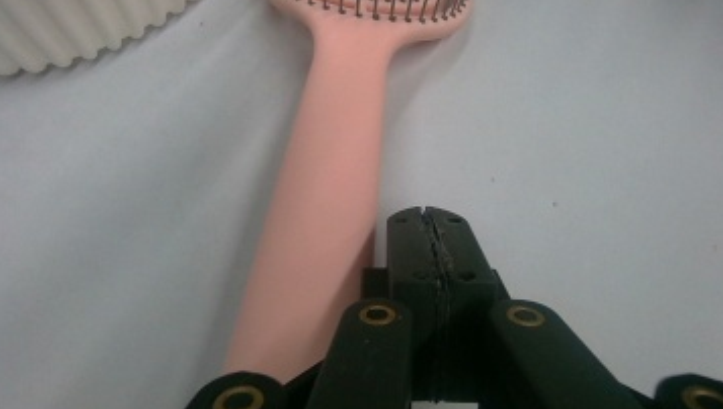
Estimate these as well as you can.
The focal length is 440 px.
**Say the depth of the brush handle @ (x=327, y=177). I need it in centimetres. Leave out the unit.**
10.4

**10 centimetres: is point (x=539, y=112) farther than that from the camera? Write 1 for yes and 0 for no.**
1

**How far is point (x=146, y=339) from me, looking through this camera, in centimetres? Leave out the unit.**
11.0

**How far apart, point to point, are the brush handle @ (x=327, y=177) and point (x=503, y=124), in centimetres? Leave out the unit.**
7.0

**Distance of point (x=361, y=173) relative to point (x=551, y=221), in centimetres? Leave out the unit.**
6.3

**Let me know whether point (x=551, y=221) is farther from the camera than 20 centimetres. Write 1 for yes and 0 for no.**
0

